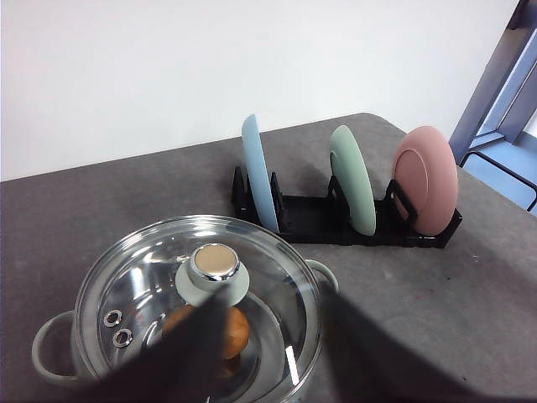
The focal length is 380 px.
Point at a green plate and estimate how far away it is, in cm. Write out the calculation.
Location: (347, 164)
Edge pixels: (335, 130), (370, 235)
Size in pixels = √((370 − 335)² + (235 − 130)²) = 111 px
Physical size ≈ 18.9 cm
Distance = focal length × physical size ÷ size in pixels = 380 × 18.9 ÷ 111 = 64.7 cm
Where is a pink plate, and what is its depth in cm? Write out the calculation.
Location: (424, 170)
Edge pixels: (409, 133), (447, 224)
Size in pixels = √((447 − 409)² + (224 − 133)²) = 99 px
Physical size ≈ 17.7 cm
Distance = focal length × physical size ÷ size in pixels = 380 × 17.7 ÷ 99 = 67.9 cm
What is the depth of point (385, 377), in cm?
7.9
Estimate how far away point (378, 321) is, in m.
0.57
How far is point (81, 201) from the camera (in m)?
0.66
